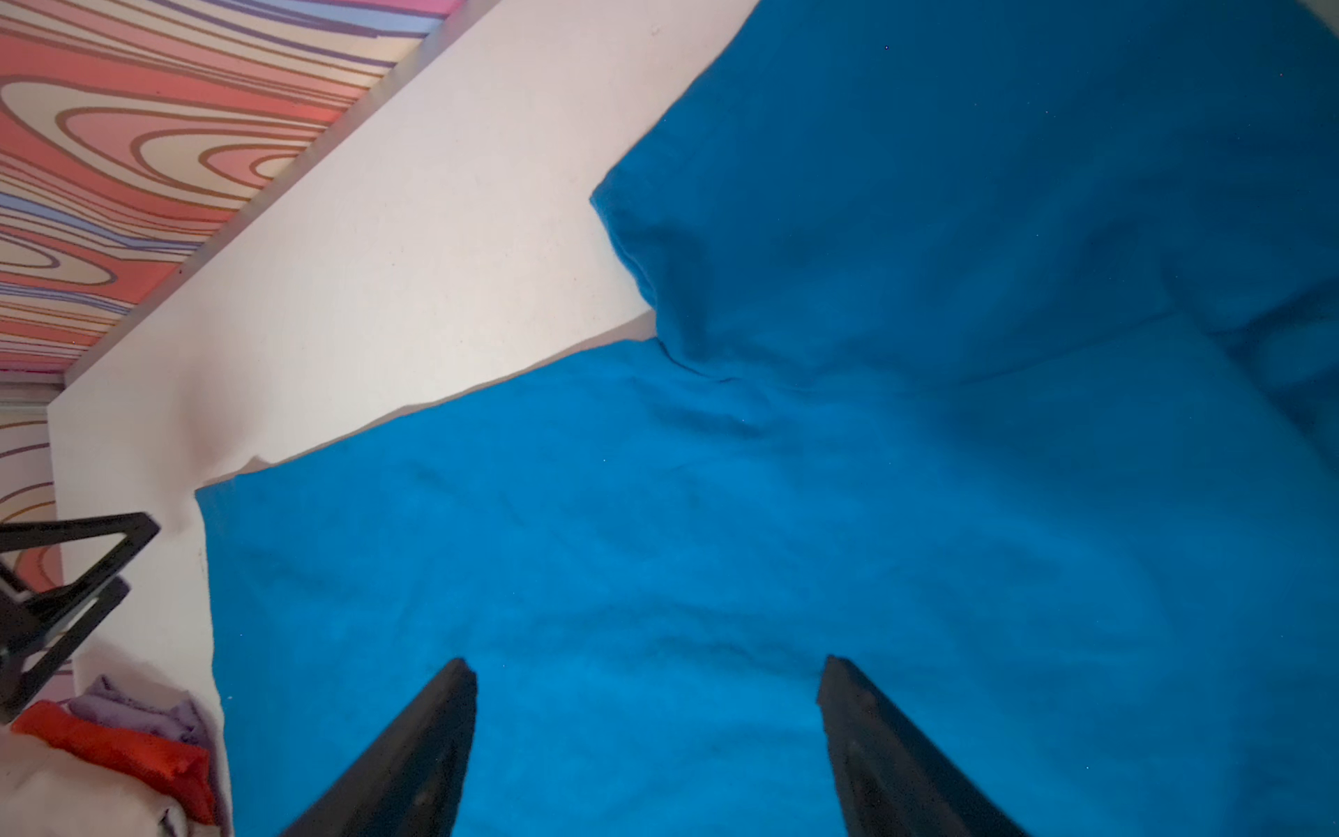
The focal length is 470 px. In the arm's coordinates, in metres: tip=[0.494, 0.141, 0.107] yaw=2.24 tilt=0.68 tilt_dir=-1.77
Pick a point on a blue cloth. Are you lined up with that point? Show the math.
Blue cloth: pixel (724, 507)
Where the gripper would land, going straight down: (748, 569)
Offset right in the picture ≈ -0.009 m
Offset up in the picture ≈ 0.021 m
Picture right, in the arm's axes = (cos(yaw), sin(yaw)) = (cos(2.24), sin(2.24)) = (-0.620, 0.784)
Picture up, in the arm's axes = (-sin(yaw), cos(yaw)) = (-0.784, -0.620)
Move = offset right * picture right + offset up * picture up = -0.009 * (-0.620, 0.784) + 0.021 * (-0.784, -0.620) = (-0.011, -0.020) m
Goal = tip + move = (0.494, 0.141) + (-0.011, -0.020) = (0.483, 0.121) m
Length of the move = sqrt((-0.011)^2 + (-0.020)^2) = 0.023 m
Lined up (within 0.02 m)? 0.023 >= 0.02, so no
